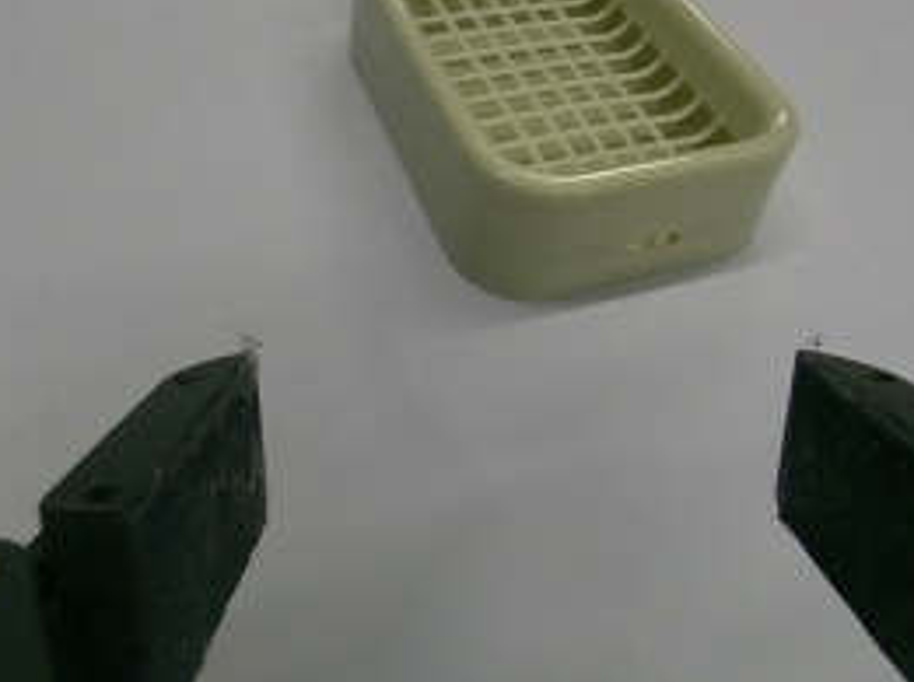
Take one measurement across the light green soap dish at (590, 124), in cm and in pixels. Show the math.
Real size ≈ 10.3 cm
Edge pixels: (383, 118), (793, 118)
Size in pixels = 793 − 383 = 410 px
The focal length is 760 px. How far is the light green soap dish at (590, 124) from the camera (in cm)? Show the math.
Distance = focal length × real size ÷ size in pixels = 760 × 10.3 ÷ 410 = 19.1 cm
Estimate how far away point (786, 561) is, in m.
0.148
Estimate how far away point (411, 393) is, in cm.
16.4
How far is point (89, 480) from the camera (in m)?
0.070
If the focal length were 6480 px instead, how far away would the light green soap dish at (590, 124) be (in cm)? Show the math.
Distance = focal length × real size ÷ size in pixels = 6480 × 10.3 ÷ 410 = 162.8 cm
